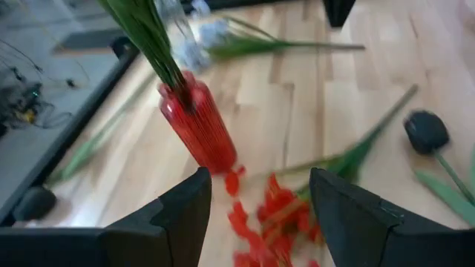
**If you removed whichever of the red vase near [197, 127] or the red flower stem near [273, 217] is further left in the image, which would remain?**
The red flower stem.

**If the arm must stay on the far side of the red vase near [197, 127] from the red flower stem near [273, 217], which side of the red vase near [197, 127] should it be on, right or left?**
Left.

